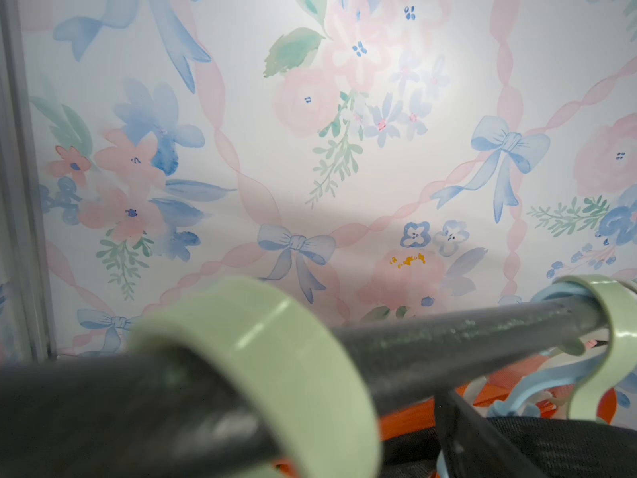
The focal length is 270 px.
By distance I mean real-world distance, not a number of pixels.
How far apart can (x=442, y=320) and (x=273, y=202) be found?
15.46 inches

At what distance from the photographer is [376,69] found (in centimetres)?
37.2

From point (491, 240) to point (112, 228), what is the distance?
0.684 metres

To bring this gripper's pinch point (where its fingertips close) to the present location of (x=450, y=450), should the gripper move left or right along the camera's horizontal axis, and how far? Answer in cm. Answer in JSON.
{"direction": "right", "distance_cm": 3.8}

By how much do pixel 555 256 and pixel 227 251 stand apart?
0.668 m

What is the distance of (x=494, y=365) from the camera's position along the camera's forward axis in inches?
3.23

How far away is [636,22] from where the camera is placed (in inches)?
14.41

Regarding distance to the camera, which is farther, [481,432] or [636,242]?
[636,242]

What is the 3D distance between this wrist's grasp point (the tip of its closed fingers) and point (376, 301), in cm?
50.1

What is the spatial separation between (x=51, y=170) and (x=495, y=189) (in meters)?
0.700

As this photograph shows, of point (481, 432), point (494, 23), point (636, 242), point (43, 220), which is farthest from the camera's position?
point (636, 242)

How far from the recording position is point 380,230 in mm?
494

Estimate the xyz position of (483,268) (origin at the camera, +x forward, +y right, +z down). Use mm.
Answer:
(552, 349, 59)

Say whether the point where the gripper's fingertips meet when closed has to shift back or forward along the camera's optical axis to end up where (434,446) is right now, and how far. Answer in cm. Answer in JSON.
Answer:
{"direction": "forward", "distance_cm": 14.5}

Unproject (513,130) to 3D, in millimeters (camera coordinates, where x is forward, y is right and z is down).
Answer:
(425, 317, -165)

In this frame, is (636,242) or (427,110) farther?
(636,242)

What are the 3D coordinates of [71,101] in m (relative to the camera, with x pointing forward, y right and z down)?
(0.356, -0.314, -0.165)

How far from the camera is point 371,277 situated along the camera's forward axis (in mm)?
542

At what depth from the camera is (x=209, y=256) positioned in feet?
1.600

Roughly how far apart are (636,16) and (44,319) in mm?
1041

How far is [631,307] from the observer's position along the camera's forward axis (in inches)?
4.65

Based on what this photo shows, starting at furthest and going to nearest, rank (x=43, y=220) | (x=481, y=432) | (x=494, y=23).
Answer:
(x=43, y=220) → (x=494, y=23) → (x=481, y=432)

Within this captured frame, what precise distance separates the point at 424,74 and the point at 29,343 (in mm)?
791

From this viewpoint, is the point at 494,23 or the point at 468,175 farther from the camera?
the point at 468,175

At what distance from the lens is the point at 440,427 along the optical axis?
0.088 metres

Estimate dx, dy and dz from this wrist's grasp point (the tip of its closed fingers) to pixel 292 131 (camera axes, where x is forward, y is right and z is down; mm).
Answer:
(306, -42, -201)

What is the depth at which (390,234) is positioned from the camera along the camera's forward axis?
499mm
